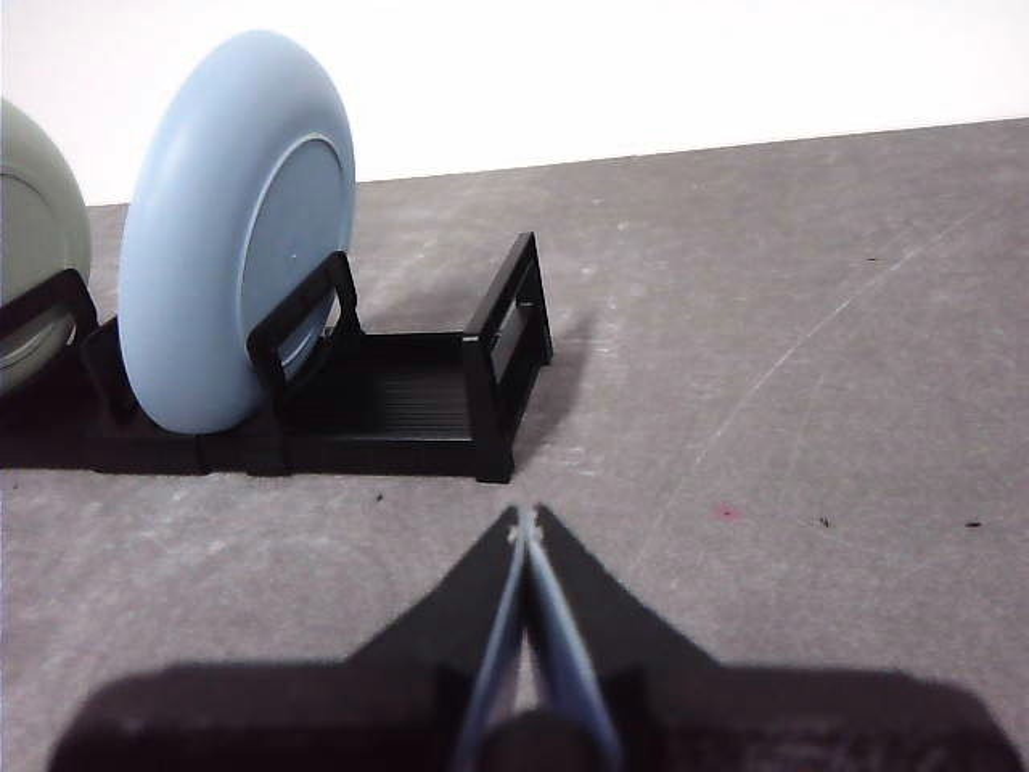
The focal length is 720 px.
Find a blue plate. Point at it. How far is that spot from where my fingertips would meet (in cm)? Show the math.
Where the fingertips would meet: pixel (526, 523), depth ~ 13.4 cm
Blue plate: pixel (241, 208), depth ~ 29.6 cm
Ahead = object depth - fingertip depth = 29.6 - 13.4 = 16.2 cm
Right of the fingertips ~ -11.6 cm
Down from the fingertips ~ -9.7 cm
Total distance = sqrt(ahead**2 + right**2 + down**2) = sqrt(16.2**2 + (-11.6)**2 + (-9.7)**2) = 22.2 cm
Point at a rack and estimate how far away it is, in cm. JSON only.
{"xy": [412, 402], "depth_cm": 40.4}
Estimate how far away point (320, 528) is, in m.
0.334
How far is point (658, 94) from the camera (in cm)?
73.0
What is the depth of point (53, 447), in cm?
40.3
